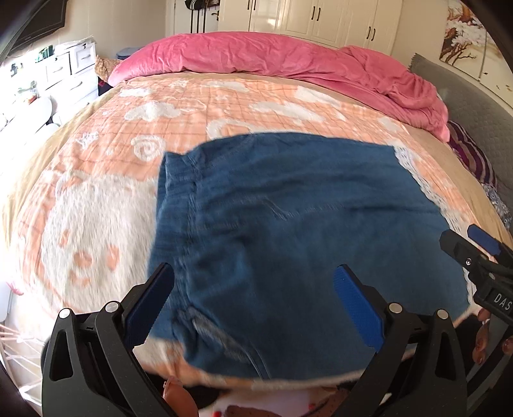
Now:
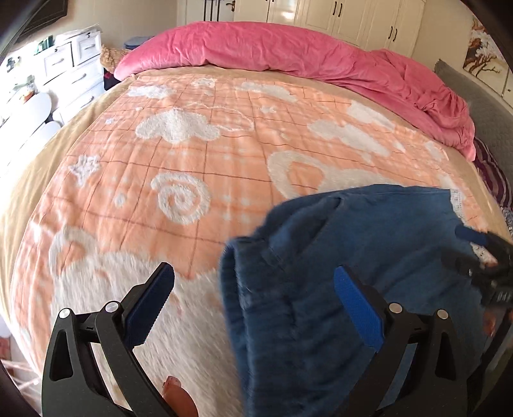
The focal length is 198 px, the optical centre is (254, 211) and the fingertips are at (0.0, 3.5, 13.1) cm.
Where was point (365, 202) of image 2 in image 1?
[278, 141]
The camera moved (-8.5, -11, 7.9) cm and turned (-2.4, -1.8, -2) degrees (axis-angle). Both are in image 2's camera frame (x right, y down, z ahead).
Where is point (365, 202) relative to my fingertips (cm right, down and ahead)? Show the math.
In image 1: (278, 141)
Lens distortion: too large to triangulate
Depth ≈ 20.8 cm
Right of the camera ≈ 13.1 cm
Down from the camera ≈ -1.1 cm
Offset = (right, down, depth) - fingertips = (13.1, -1.1, 20.8) - (0.0, 3.5, 13.1) = (13.1, -4.6, 7.7) cm
Between the fingers? no
